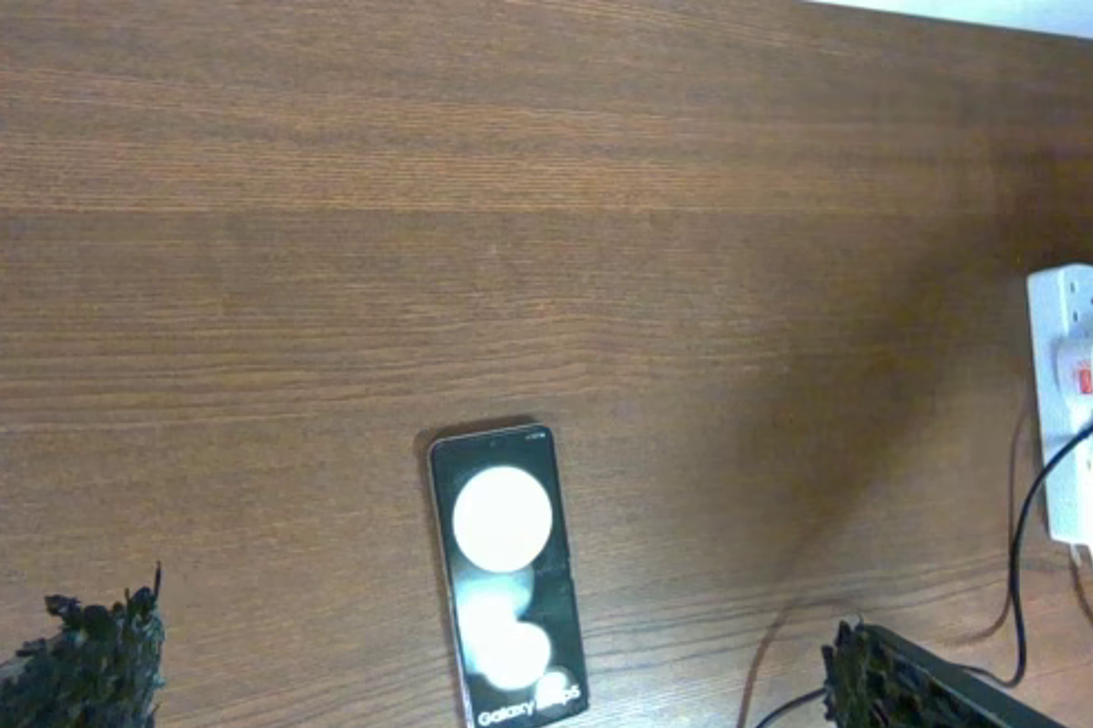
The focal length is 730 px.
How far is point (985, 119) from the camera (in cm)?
54.5
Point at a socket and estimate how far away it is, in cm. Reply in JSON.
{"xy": [1069, 290], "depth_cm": 52.9}
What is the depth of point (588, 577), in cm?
41.4
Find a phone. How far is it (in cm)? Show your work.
Pixel: (490, 466)
Edge pixels: (449, 593), (570, 575)
Apparent size = sqrt((570 - 449)^2 + (593 - 575)^2) = 122 px
Real size: about 6.9 cm
Depth = focal length * real size / apparent size = 730 * 6.9 / 122 = 41.3 cm
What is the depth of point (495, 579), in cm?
38.9
